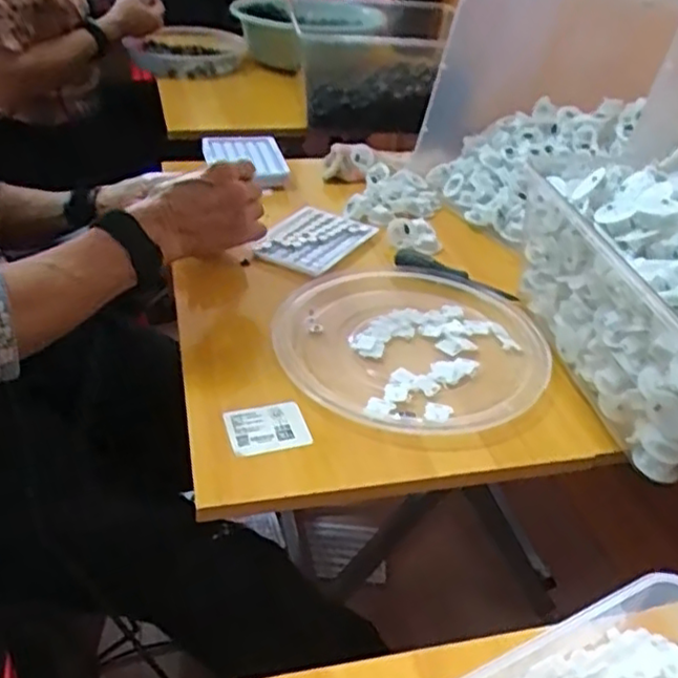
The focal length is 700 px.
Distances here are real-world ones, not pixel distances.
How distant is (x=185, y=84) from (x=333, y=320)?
36.90 inches

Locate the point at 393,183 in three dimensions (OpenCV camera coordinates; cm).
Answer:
(6.9, -19.9, 89.7)

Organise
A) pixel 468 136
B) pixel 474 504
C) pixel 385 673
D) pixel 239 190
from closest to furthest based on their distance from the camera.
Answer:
1. pixel 385 673
2. pixel 239 190
3. pixel 468 136
4. pixel 474 504

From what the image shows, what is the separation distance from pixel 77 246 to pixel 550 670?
40.5 centimetres

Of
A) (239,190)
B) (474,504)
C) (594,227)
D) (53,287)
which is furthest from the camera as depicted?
(474,504)

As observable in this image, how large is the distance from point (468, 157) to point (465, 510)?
551 mm

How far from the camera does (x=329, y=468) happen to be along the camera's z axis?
495 millimetres

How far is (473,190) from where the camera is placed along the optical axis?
2.895 feet

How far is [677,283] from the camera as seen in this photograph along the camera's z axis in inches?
18.61

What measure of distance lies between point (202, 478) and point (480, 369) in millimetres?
255

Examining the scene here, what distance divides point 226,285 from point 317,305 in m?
0.13

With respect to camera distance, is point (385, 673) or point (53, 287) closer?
point (385, 673)

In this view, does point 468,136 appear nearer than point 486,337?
No

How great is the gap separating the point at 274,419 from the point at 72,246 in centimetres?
19.3

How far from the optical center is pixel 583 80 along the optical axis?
0.87 metres

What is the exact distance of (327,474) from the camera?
19.18 inches

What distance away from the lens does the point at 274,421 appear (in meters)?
0.53

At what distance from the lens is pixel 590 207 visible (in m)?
0.56

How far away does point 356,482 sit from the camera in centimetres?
49.2

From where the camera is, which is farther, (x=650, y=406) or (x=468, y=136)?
(x=468, y=136)

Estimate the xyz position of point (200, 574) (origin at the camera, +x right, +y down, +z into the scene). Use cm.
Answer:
(-12.0, 20.5, 61.1)

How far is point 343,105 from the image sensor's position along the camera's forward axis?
1165 millimetres

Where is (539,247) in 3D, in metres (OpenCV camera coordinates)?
(0.178, -0.082, 0.623)
